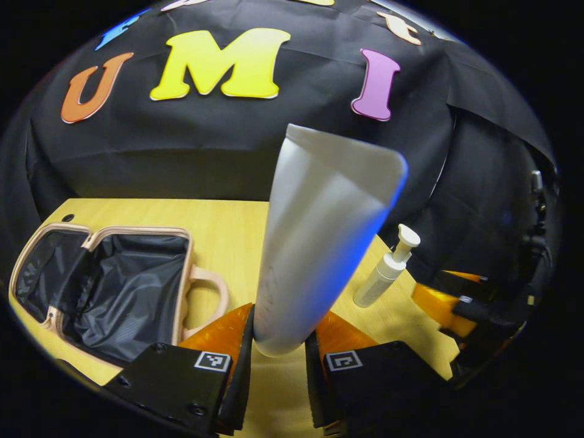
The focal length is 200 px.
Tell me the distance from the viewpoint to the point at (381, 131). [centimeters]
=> 53.0
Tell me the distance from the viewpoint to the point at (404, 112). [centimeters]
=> 49.2
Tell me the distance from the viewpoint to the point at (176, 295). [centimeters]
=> 24.7
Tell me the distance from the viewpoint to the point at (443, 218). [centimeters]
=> 64.0
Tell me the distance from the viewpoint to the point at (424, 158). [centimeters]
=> 59.9
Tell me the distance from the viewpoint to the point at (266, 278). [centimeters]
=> 7.9
